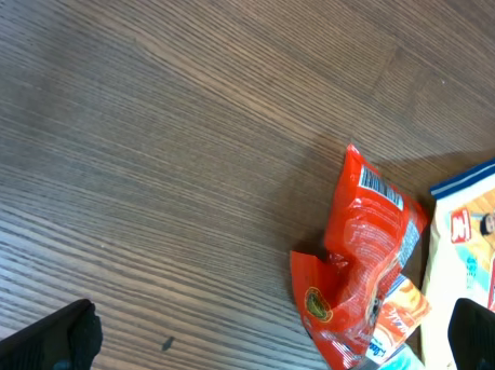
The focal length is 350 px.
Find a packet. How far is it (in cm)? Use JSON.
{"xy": [376, 222], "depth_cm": 24.2}
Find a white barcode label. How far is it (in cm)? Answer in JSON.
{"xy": [372, 182], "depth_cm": 25.0}
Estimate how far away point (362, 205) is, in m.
0.243
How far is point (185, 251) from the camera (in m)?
0.257
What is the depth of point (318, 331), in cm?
26.5
